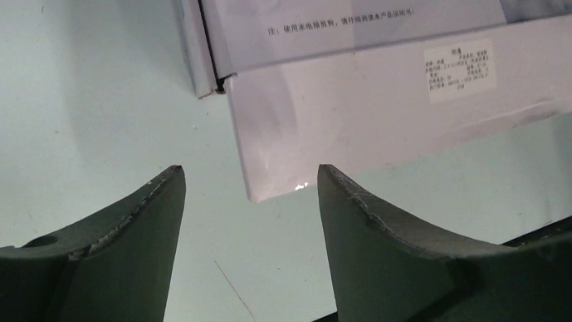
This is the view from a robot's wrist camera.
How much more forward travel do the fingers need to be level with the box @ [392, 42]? 6.8 centimeters
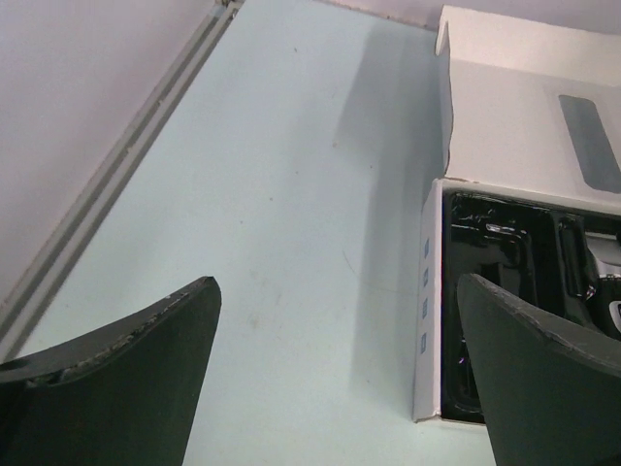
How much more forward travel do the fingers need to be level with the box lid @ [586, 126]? 30.6 centimeters
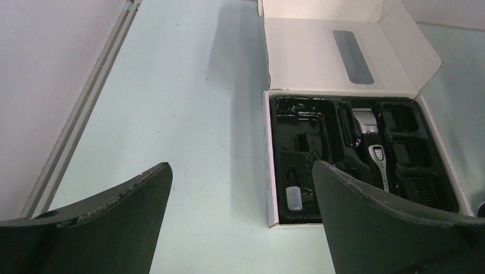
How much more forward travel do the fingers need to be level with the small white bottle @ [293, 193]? 7.5 centimeters
